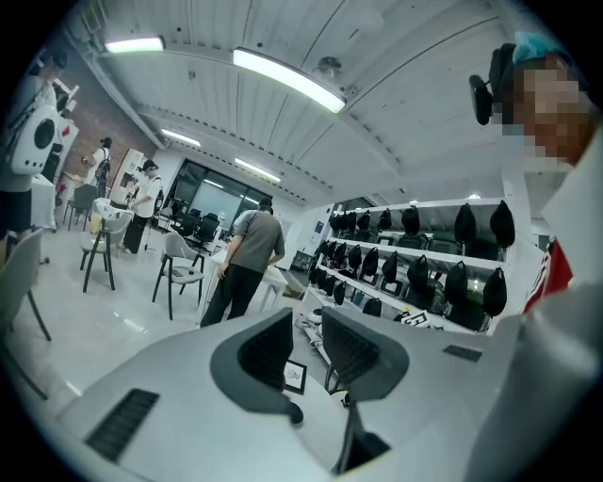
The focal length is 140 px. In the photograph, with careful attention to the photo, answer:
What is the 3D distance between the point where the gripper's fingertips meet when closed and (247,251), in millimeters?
1128

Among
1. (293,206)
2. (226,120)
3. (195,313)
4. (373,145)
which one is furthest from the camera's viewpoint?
(293,206)

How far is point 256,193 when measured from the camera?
4.452 meters

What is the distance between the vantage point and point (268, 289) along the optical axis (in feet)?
6.360

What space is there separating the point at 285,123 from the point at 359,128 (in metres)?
1.179

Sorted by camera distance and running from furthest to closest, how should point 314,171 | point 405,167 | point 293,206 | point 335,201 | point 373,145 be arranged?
point 293,206, point 335,201, point 314,171, point 405,167, point 373,145

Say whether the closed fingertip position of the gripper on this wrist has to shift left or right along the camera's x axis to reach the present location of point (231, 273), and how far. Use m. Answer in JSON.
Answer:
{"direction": "left", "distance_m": 0.615}

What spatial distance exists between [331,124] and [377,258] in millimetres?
1877

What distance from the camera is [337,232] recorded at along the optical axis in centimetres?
211.2

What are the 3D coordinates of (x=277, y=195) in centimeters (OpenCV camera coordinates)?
(-92.6, -148.4, 467.6)

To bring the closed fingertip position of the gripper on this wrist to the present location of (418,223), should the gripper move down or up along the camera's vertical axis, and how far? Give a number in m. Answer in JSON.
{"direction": "up", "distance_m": 0.179}

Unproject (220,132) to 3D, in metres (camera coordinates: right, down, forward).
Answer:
(-1.848, -2.360, 2.438)

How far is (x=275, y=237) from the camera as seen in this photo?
1.290m

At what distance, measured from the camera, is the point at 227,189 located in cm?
420.3

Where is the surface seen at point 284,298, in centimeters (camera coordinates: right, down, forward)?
(-43.5, 126.9, 284.9)

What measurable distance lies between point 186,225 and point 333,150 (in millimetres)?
4136

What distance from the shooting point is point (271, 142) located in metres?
2.506

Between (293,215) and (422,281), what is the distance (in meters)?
4.452

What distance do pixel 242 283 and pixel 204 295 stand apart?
1.623ft

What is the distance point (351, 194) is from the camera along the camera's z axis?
3.036 m

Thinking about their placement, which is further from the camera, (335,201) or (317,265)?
(335,201)

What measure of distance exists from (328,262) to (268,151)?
269.9 centimetres

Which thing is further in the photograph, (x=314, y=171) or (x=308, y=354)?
(x=314, y=171)

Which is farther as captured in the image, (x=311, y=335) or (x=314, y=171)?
(x=314, y=171)

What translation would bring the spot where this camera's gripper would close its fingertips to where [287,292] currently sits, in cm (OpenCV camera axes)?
(-38.7, 115.0, 295.7)

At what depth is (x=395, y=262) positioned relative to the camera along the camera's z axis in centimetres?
102.0

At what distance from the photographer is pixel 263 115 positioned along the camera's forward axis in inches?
71.80
